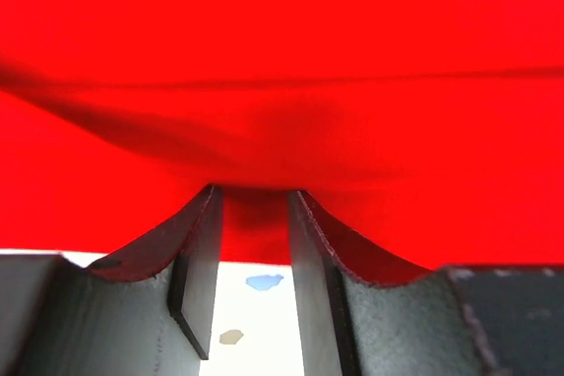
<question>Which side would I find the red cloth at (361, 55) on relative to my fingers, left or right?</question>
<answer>Right.</answer>
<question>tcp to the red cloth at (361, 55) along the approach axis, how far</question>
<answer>Roughly 2.7 cm.</answer>
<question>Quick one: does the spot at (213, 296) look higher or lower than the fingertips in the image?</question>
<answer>Lower.</answer>
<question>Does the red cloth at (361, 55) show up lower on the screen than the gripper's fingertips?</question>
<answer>No.</answer>
